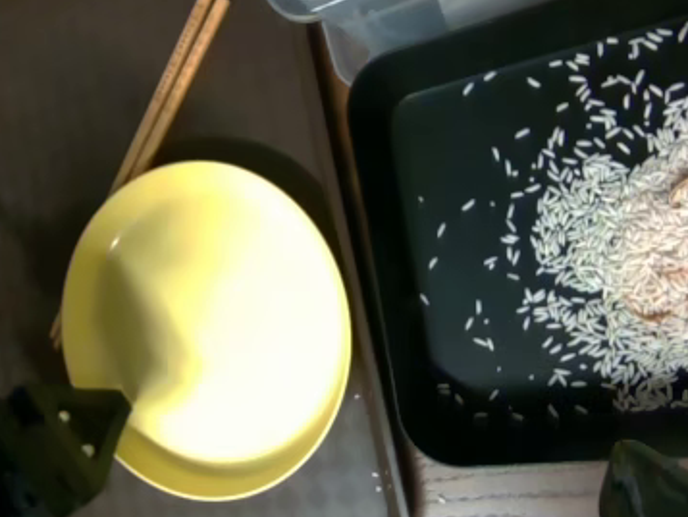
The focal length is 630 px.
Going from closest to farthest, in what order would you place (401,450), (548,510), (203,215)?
(548,510) → (401,450) → (203,215)

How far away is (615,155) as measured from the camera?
293mm

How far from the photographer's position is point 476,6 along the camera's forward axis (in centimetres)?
27.3

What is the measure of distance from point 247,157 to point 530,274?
0.538 feet

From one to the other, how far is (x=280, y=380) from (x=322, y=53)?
0.587ft

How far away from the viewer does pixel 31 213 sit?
1.326 feet

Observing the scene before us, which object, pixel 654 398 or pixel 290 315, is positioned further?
pixel 290 315

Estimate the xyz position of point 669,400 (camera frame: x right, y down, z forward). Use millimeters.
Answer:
(142, 62, 286)

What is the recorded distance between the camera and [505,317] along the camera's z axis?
0.31m

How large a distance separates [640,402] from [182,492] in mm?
240

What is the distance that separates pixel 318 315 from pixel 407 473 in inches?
3.65

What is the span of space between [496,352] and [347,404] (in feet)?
0.27

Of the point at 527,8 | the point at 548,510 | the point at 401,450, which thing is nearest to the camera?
the point at 527,8

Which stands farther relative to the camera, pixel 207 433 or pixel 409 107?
pixel 207 433

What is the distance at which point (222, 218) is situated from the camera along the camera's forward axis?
349 millimetres

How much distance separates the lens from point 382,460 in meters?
0.32

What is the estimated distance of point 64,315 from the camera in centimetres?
36.7

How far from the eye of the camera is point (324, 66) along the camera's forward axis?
0.34 metres

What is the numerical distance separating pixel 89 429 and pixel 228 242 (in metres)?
0.13

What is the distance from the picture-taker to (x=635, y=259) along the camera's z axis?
11.44 inches

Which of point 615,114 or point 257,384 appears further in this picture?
point 257,384

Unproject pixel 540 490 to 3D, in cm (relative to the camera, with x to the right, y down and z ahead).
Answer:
(9.2, 11.0, 30.4)

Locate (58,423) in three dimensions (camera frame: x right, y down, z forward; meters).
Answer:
(-0.141, 0.082, 0.296)
